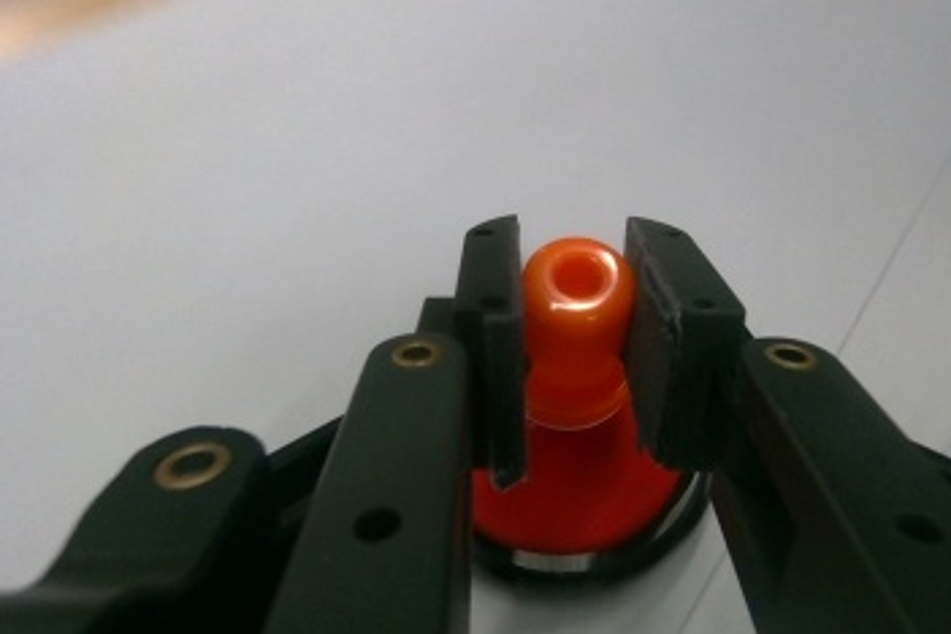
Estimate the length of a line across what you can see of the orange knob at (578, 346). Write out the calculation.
True span ≈ 3.3 cm
Opposite edges: (578, 239), (578, 426)
Apparent span = 426 - 239 = 187 px
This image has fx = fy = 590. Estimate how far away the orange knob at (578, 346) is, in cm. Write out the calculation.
Distance = focal length · true span / apparent span = 590 · 3.3 / 187 = 10.4 cm
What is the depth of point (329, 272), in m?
0.160
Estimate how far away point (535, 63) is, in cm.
22.5
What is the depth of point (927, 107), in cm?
21.5
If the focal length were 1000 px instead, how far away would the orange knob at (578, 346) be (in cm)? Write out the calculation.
Distance = focal length · true span / apparent span = 1000 · 3.3 / 187 = 17.6 cm
